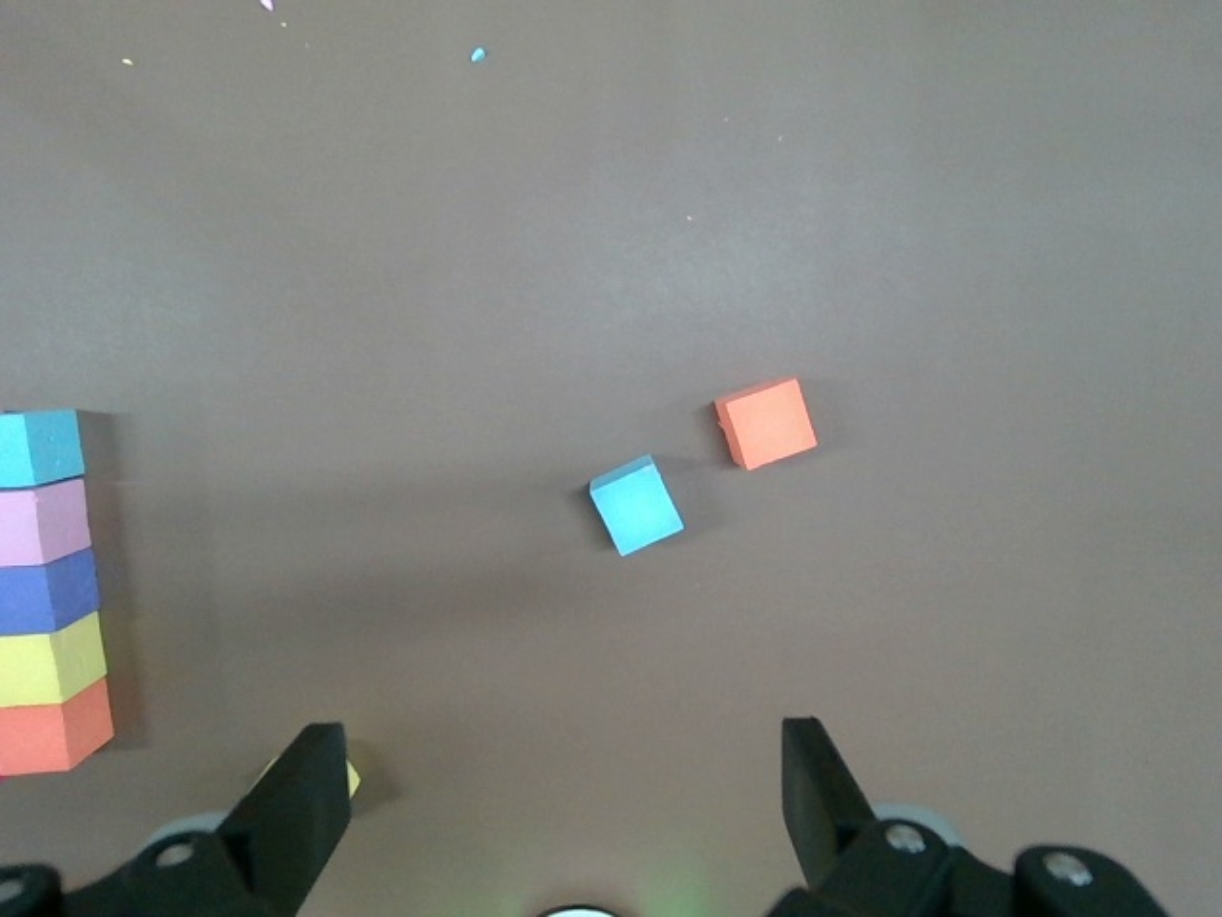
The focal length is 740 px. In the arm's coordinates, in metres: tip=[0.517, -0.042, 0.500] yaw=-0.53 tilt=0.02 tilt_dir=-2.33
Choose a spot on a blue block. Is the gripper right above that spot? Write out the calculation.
Blue block: at (631, 495)
Going straight down, the gripper lands at: (600, 453)
Error right in the image ≈ 0.026 m
Error up in the image ≈ -0.028 m
Image right, in the arm's axes = (cos(yaw), sin(yaw)) = (cos(-0.53), sin(-0.53)) = (0.863, -0.506)
Image up, in the arm's axes = (-sin(yaw), cos(yaw)) = (0.506, 0.863)
Move = error right · image right + error up · image up = 0.026 · (0.863, -0.506) + (-0.028) · (0.506, 0.863) = (0.008, -0.037) m
Target = tip + move = (0.517, -0.042) + (0.008, -0.037) = (0.525, -0.079) m
Distance to move = √(0.008² + (-0.037)²) = 0.038 m
Lined up (within 0.02 m)? 0.038 ≥ 0.02, so no
